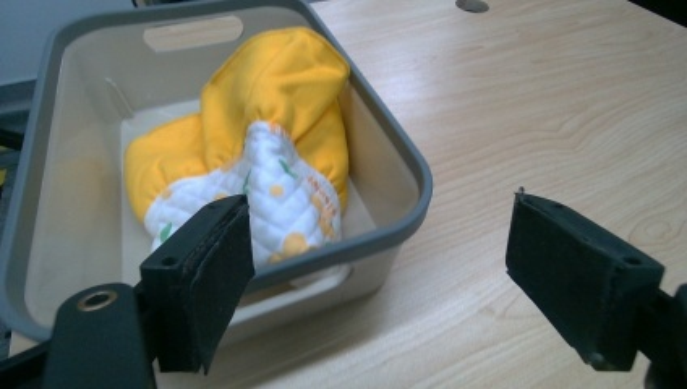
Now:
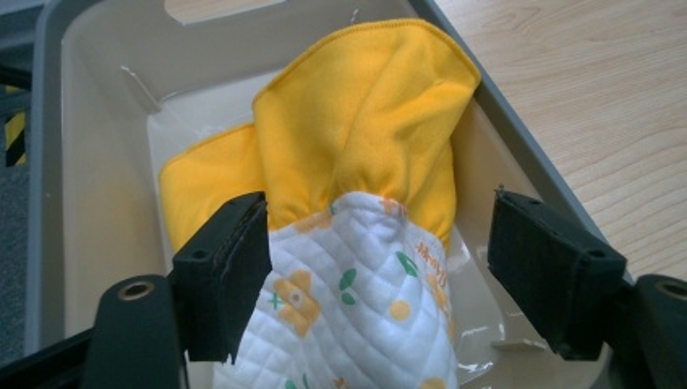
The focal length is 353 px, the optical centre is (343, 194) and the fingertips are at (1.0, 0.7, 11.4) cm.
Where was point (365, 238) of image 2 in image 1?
[257, 150]
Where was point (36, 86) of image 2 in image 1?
[38, 86]
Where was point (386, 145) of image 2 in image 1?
[273, 91]
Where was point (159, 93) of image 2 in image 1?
[134, 105]
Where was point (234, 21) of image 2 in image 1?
[196, 51]
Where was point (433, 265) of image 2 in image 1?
[322, 195]
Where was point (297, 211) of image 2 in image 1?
[223, 158]
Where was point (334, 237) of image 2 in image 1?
[243, 162]
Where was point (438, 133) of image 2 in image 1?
[317, 97]
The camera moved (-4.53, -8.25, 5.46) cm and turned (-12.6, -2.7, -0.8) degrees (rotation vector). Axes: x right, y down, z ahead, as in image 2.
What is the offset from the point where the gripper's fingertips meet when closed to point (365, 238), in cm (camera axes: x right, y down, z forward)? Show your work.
Match in image 1: (257, 150)
Lens distortion: small
Without the rotation = (257, 150) rotated by (12.6, 2.7, 0.8) degrees = (272, 67)
Disparity in y = 67 - 238 = -171 px
Pixels from centre = 67 - 194 = -127 px
Depth = (focal length × move down - pixels from centre × move ahead) / disparity = (353 × (-8.25) - (-127) × 5.46) / (-171) = (-2912.25 - (-693.42)) / (-171) = -2218.83 / (-171) = 13.0 cm
Right of the camera = (x - centre x) × depth / focal length = (365 - 343) × 13.0 / 353 = 0.8 cm
Down from the camera = (y - centre y) × depth / focal length = (238 - 194) × 13.0 / 353 = 1.6 cm
From the fingertips = (right, down, depth) - fingertips = (0.8, 1.6, 13.0) - (1.0, 0.7, 11.4) = (-0.2, 0.9, 1.6) cm
Is that point where the fingertips would close? maybe
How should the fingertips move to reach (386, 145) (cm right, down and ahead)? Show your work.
Match in image 1: (273, 91)
Lens distortion: small
Without the rotation = (273, 91) rotated by (12.6, 2.7, 0.8) degrees = (286, 0)
Disparity in y = 0 - 145 = -145 px
Pixels from centre = 0 - 194 = -194 px
Depth = (focal length × move down - pixels from centre × move ahead) / disparity = (353 × (-8.25) - (-194) × 5.46) / (-145) = (-2912.25 - (-1059.24)) / (-145) = -1853.01 / (-145) = 12.8 cm
Right of the camera = (x - centre x) × depth / focal length = (386 - 343) × 12.8 / 353 = 1.6 cm
Down from the camera = (y - centre y) × depth / focal length = (145 - 194) × 12.8 / 353 = -1.8 cm
From the fingertips = (right, down, depth) - fingertips = (1.6, -1.8, 12.8) - (1.0, 0.7, 11.4) = (0.6, -2.5, 1.4) cm
Is that point where the fingertips would close? no
